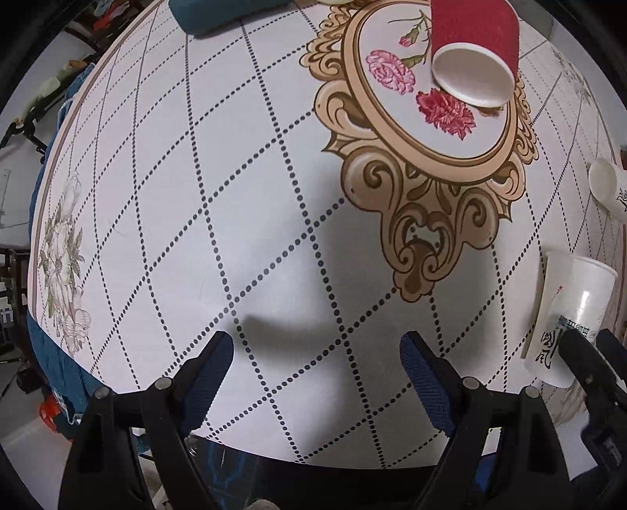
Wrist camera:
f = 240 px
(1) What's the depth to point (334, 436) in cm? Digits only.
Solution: 14.5
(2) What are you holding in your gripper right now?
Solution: Your gripper isn't holding anything; its jaws are open and empty.
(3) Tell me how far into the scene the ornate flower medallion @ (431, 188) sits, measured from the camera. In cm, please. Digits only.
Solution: 14.0
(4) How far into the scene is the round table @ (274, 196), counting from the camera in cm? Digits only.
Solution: 14.1
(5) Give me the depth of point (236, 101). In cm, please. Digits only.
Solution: 13.9
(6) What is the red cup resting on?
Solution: The red cup is on the patterned tablecloth, over part of the printed flower medallion.
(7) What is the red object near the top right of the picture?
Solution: A red paper cup
